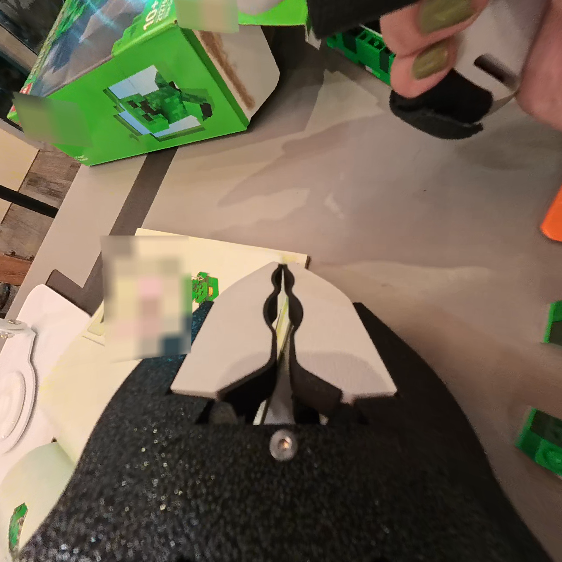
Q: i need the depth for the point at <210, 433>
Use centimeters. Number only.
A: 5.1
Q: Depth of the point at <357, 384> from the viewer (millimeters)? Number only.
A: 65
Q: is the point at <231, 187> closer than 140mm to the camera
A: No
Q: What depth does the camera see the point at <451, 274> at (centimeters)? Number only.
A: 11.3
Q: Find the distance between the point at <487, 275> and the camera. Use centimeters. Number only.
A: 10.7
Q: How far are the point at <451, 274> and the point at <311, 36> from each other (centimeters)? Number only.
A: 14.8
